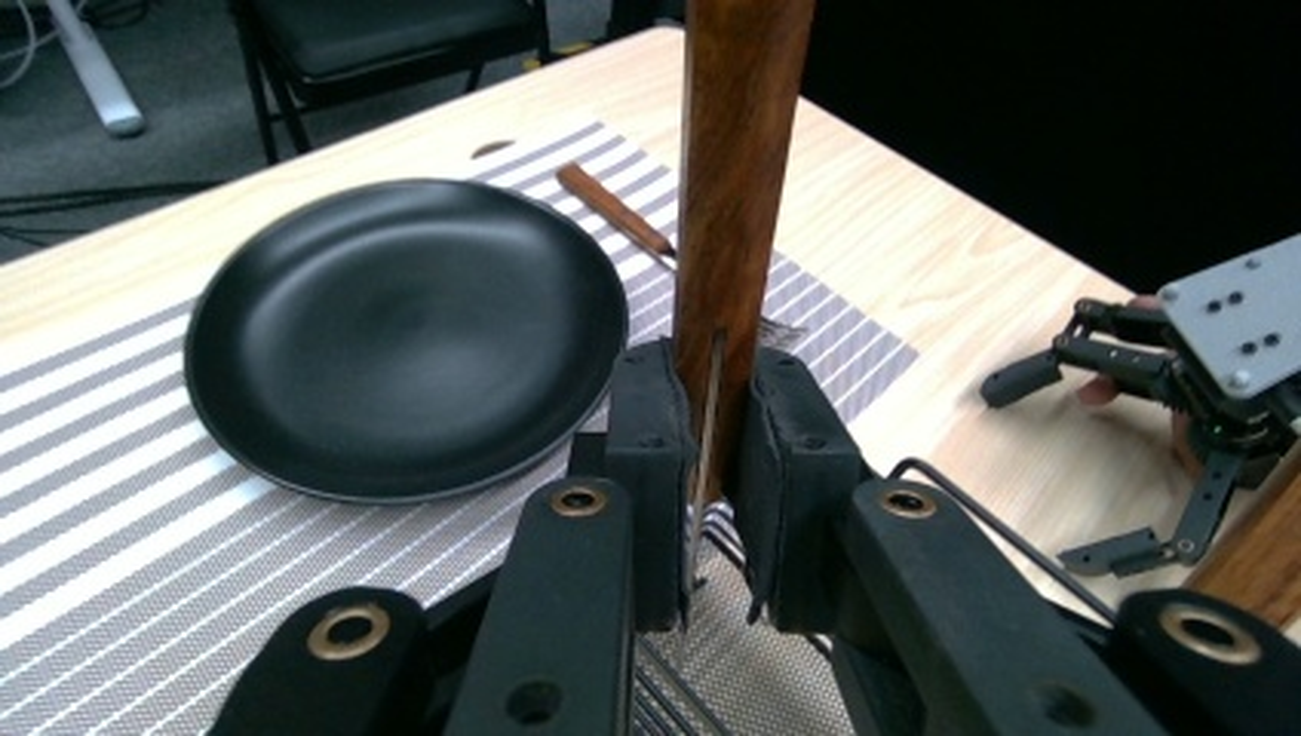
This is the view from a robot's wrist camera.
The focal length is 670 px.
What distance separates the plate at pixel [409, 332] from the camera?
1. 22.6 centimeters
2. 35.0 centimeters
2
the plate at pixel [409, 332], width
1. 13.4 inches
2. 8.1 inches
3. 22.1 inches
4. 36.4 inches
2
